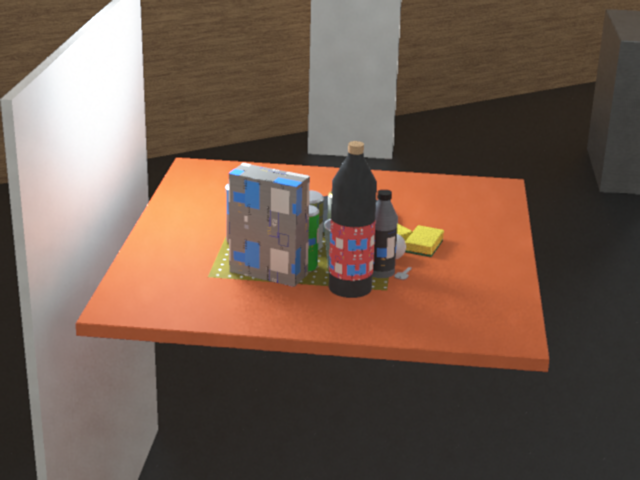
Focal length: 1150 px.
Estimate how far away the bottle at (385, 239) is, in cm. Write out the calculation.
True span: about 18.8 cm
Edge pixels: (383, 277), (388, 190)
Apparent span = sqrt((388 - 383)^2 + (277 - 190)^2) = 87 px
Depth = focal length * true span / apparent span = 1150 * 18.8 / 87 = 248.5 cm
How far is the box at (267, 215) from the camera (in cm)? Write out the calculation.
True span: about 22.9 cm
Edge pixels: (266, 279), (269, 168)
Apparent span = sqrt((269 - 266)^2 + (279 - 168)^2) = 111 px
Depth = focal length * true span / apparent span = 1150 * 22.9 / 111 = 237.3 cm
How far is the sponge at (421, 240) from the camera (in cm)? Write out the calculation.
True span: about 7.2 cm
Edge pixels: (408, 238), (440, 244)
Apparent span = sqrt((440 - 408)^2 + (244 - 238)^2) = 33 px
Depth = focal length * true span / apparent span = 1150 * 7.2 / 33 = 250.9 cm
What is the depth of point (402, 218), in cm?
266.1
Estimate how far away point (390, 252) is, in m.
2.364
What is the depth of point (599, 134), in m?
5.183
